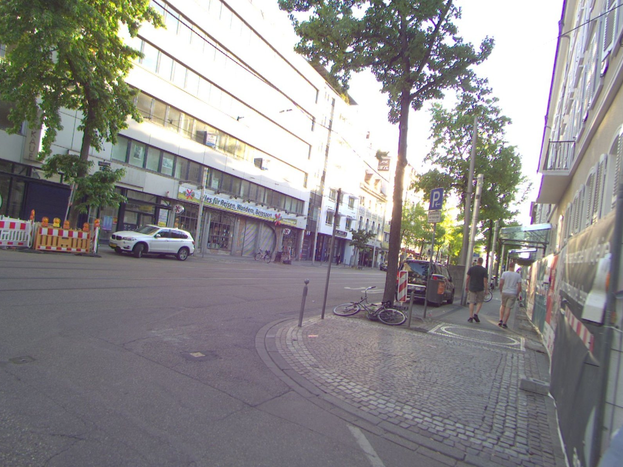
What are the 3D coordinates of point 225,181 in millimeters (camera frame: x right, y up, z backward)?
(-7252, 4171, -32161)

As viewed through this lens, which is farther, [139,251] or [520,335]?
[139,251]

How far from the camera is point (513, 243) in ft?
75.4

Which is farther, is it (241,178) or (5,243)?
(241,178)

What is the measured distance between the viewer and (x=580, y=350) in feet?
9.89

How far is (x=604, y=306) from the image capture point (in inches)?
81.5

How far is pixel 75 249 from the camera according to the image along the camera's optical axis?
52.5 feet

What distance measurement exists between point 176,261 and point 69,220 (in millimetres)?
5420

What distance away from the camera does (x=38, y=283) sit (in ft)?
27.3

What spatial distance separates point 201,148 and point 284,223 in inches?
526

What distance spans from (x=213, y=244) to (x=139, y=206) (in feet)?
38.7

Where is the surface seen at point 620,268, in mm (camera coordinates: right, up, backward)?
(1557, -171, -2000)

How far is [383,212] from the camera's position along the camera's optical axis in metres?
68.7

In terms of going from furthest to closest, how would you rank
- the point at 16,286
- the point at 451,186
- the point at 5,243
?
the point at 451,186 > the point at 5,243 > the point at 16,286

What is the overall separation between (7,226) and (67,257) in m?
2.49

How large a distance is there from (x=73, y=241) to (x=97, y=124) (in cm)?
519

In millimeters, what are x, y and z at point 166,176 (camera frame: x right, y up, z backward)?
(-10135, 3822, -26565)

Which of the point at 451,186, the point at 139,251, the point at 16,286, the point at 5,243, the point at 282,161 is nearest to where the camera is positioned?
the point at 16,286

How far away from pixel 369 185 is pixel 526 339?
182 ft

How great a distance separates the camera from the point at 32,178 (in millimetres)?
18159

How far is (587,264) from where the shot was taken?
3100 mm

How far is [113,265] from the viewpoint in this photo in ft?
45.6

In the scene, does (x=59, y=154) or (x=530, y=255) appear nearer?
(x=59, y=154)
